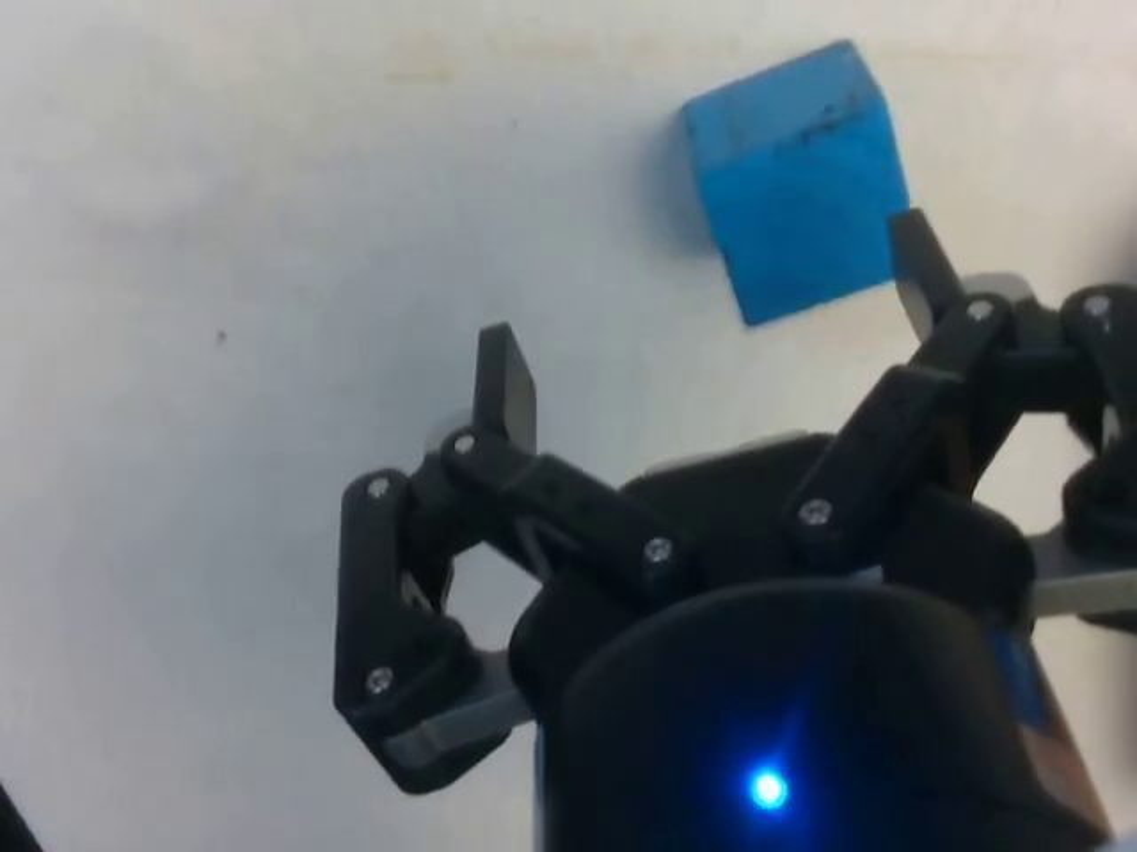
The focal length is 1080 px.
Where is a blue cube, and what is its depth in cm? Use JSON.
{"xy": [795, 158], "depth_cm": 26.8}
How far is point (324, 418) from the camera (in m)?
0.381
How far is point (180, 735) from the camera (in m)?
0.483
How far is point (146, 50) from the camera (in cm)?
30.9
